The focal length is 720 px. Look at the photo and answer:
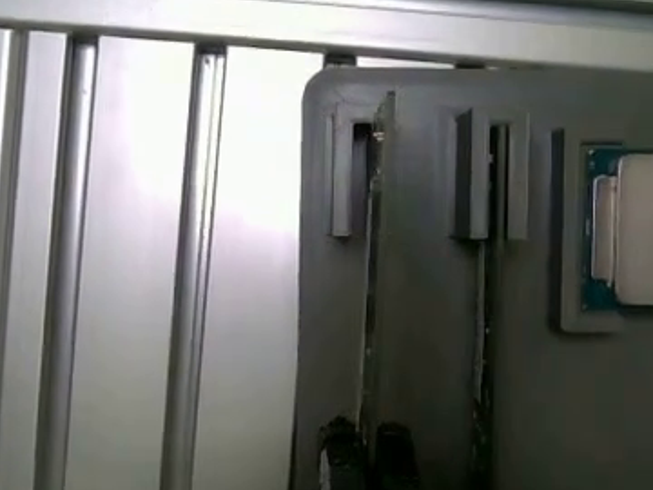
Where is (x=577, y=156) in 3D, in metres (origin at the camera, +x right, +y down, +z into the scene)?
(0.069, -0.024, 0.199)

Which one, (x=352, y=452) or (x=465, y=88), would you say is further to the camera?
(x=465, y=88)

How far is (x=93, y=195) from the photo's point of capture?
216mm

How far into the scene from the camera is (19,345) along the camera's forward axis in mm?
216

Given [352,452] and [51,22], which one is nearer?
[352,452]

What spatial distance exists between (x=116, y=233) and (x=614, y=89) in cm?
15.3

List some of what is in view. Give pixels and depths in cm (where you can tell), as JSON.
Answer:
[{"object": "thin board", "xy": [372, 265]}, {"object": "holder", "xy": [633, 411], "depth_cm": 21.0}]

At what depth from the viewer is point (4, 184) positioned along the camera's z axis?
216 millimetres

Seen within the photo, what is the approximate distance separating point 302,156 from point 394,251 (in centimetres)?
3.9

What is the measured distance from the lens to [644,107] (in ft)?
0.681

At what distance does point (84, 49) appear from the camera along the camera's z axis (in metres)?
0.217

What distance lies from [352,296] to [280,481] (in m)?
0.062

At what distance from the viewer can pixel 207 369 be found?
217 mm

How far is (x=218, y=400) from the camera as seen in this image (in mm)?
217

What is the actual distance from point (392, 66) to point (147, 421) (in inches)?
5.18

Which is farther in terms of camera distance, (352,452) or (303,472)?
(303,472)

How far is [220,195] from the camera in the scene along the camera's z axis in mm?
216

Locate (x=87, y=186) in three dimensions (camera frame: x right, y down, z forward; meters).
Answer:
(-0.073, -0.018, 0.216)
